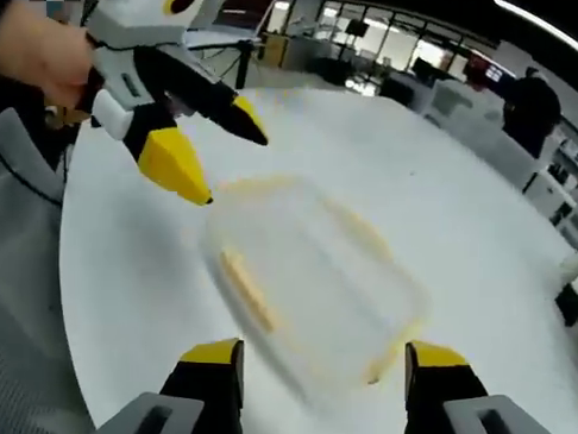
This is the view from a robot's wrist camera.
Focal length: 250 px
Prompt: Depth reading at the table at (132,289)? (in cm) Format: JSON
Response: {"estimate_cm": 19.4}

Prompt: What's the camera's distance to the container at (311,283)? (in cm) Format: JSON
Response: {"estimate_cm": 23.4}

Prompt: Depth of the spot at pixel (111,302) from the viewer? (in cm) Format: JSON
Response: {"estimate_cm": 17.8}

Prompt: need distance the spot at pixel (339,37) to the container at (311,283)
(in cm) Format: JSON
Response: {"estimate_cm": 576.6}

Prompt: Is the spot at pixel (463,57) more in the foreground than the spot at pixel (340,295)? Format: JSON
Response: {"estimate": false}

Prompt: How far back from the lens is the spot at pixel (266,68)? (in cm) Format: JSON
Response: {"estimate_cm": 431.6}

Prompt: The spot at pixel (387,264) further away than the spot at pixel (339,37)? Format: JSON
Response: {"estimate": false}

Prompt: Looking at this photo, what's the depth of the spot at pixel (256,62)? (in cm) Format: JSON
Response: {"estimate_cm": 446.8}

